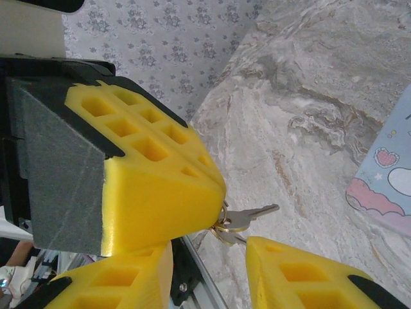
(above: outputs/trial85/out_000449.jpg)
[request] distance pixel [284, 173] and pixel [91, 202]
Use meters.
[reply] 0.336
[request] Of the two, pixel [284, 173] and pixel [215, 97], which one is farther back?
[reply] pixel [215, 97]
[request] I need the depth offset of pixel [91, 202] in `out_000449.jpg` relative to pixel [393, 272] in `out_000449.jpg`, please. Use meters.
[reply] -0.161
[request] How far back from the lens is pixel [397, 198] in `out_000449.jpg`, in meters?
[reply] 0.192
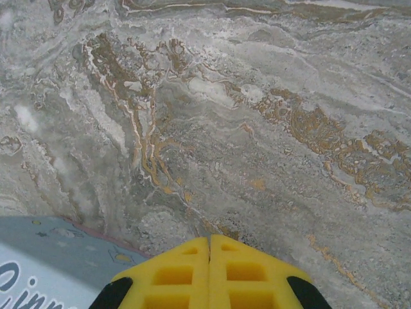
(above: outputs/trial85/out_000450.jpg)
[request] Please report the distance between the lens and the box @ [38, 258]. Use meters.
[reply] 0.103
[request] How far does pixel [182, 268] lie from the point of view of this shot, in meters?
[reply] 0.072
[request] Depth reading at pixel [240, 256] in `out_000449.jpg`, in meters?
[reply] 0.369
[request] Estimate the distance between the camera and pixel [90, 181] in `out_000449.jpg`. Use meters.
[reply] 0.070
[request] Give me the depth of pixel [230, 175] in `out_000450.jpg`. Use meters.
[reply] 0.171
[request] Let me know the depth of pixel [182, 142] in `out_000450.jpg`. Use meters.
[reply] 0.182
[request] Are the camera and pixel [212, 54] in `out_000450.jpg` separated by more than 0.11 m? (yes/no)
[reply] Yes
